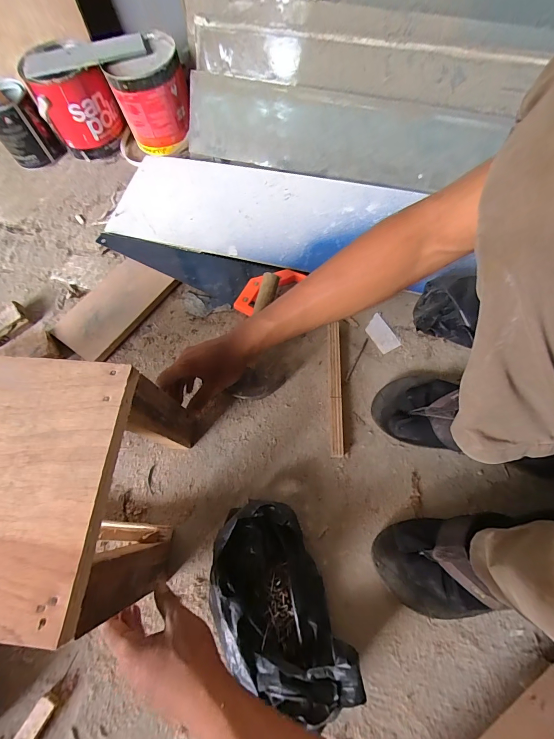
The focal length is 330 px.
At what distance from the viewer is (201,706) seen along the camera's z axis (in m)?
0.261

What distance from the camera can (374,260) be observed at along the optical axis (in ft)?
1.162

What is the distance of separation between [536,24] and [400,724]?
40.37 inches

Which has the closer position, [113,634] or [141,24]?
[113,634]

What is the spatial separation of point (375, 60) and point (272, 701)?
975 mm

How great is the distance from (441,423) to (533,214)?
342 millimetres

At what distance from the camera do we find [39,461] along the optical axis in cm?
28.4

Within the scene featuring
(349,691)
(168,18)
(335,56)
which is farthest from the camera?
(168,18)

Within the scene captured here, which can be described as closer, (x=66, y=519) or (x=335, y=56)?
(x=66, y=519)

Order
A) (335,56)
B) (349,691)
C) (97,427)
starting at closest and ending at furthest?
(97,427) → (349,691) → (335,56)

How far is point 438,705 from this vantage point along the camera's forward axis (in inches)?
14.99

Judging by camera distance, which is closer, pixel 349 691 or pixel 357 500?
pixel 349 691

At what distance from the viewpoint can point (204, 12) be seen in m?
0.587

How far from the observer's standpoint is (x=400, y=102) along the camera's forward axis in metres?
0.614

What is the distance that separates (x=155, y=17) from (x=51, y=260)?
0.627 metres

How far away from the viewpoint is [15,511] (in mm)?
270

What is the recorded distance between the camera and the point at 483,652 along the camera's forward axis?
1.308 ft

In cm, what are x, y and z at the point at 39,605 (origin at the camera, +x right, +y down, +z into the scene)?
(-17.7, 17.6, 24.5)

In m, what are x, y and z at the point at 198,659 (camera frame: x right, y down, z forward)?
(-0.068, 0.252, 0.285)

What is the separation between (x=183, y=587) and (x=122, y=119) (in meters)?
0.902

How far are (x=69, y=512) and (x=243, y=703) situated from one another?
0.204m

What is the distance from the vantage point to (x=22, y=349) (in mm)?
533

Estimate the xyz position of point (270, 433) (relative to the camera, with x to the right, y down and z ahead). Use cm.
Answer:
(-1.0, 9.9, 50.8)
